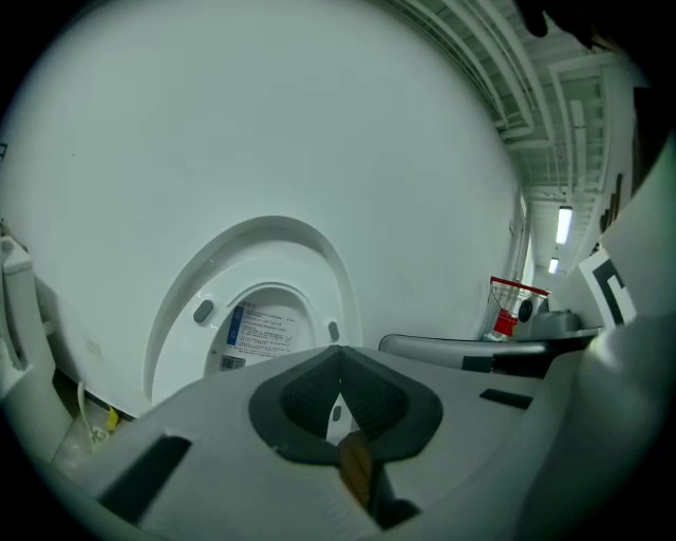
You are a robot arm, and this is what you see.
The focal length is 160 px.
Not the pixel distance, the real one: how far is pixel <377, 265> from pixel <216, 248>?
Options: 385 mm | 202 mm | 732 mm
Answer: 385 mm
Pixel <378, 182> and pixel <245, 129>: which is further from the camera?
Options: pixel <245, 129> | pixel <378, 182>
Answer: pixel <378, 182>
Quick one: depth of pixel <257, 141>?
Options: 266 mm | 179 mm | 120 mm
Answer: 266 mm
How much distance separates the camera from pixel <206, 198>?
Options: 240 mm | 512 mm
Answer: 240 mm
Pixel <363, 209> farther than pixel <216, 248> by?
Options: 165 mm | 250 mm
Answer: 165 mm
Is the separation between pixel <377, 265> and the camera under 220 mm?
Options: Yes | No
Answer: No
